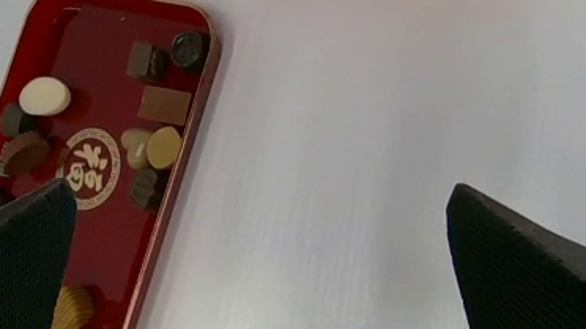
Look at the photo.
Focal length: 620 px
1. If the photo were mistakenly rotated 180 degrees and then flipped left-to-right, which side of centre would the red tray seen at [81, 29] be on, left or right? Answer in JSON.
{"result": "left"}
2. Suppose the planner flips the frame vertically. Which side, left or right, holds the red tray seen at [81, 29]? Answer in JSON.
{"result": "left"}
